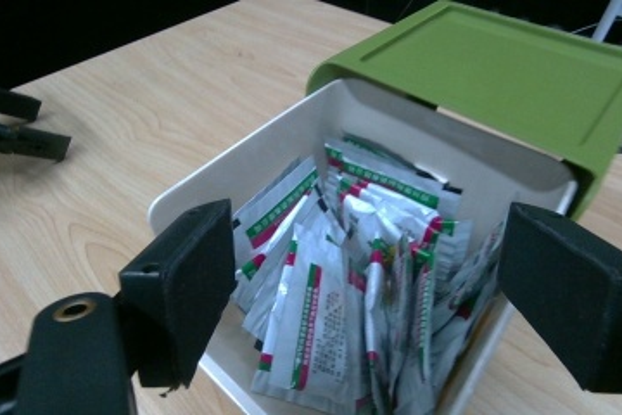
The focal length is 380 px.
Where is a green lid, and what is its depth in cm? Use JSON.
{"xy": [552, 87], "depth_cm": 19.2}
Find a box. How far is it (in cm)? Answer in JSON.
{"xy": [377, 89], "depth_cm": 20.0}
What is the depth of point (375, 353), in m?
0.16
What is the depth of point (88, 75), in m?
0.44
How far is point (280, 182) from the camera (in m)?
0.20
